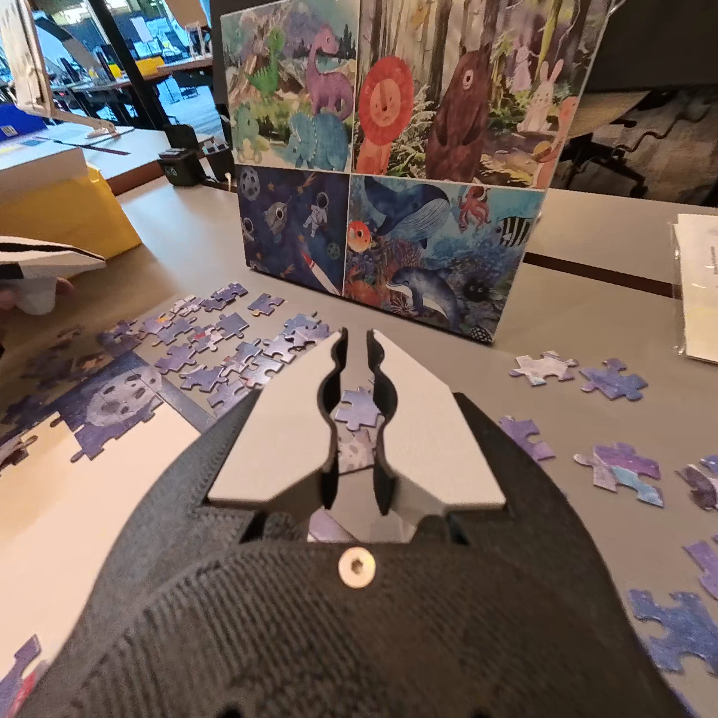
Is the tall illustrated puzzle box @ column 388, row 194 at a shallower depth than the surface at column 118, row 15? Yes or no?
yes
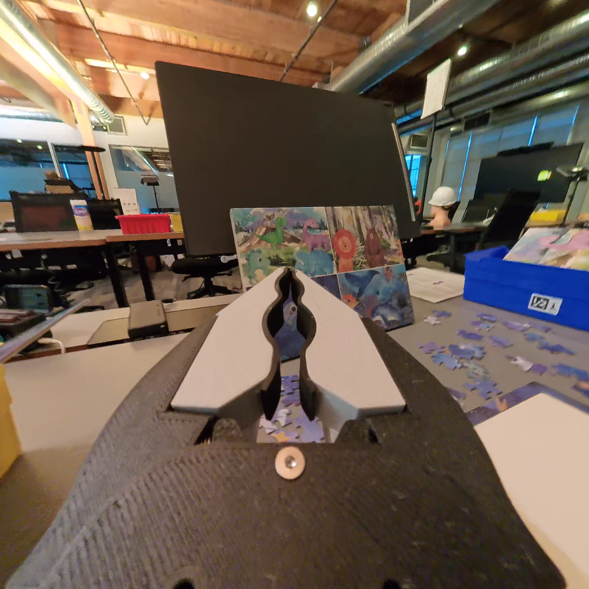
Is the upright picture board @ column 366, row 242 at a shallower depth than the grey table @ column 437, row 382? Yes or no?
no
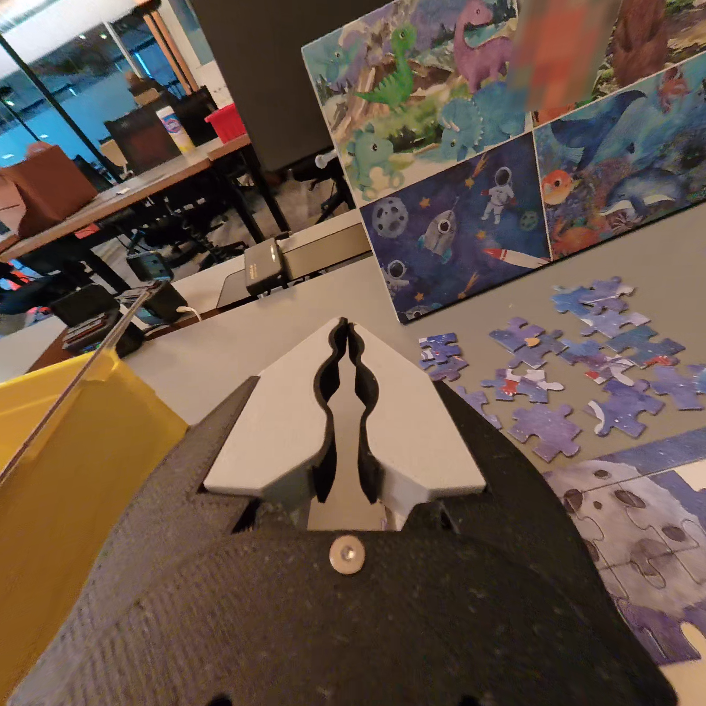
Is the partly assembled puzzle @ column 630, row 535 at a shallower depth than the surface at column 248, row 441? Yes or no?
no
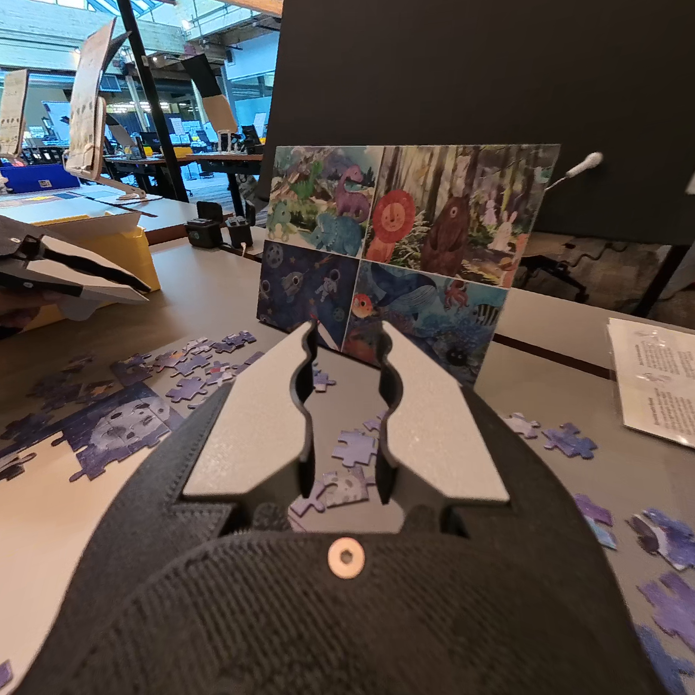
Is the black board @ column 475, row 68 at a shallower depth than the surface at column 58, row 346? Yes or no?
yes
